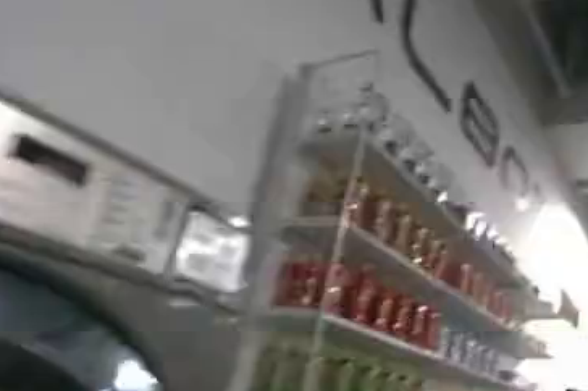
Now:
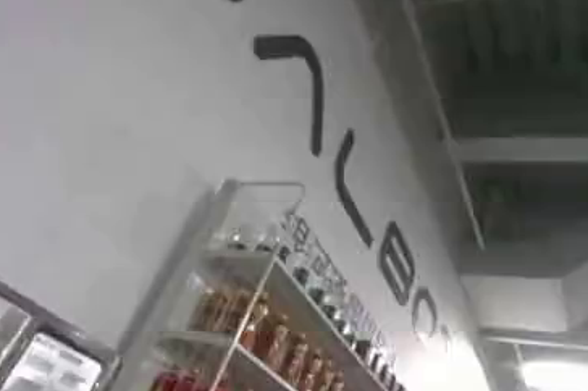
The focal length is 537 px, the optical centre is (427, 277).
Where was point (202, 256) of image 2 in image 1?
[294, 146]
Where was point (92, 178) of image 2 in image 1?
[180, 86]
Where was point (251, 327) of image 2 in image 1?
[354, 205]
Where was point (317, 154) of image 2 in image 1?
[380, 22]
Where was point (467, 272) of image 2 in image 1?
[552, 123]
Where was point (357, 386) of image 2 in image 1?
[461, 252]
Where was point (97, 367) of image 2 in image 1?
[245, 238]
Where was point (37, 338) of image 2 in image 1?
[194, 216]
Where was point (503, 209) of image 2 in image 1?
[584, 46]
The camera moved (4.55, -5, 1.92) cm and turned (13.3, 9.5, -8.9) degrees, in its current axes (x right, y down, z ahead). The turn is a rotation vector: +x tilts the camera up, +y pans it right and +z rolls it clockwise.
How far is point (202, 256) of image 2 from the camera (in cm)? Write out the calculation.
In image 1: (294, 146)
Lens distortion: small
Without the rotation = (294, 146) rotated by (-13.3, -9.5, 8.9) degrees = (214, 243)
Disparity in y = 243 - 256 = -13 px
Pixels from centre = 243 - 277 = -34 px
Depth = (focal length · move down - pixels from centre · move ahead) / disparity = (537 · (-5) - (-34) · 1.92) / (-13) = (-2685 - (-65.28)) / (-13) = -2619.72 / (-13) = 201.5 cm
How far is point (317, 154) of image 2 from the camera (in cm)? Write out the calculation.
In image 1: (380, 22)
Lens distortion: small
Without the rotation = (380, 22) rotated by (-13.3, -9.5, 8.9) degrees = (324, 147)
Disparity in x = 324 - 317 = 7 px, too small to triangulate
Depth ≈ 288.5 cm
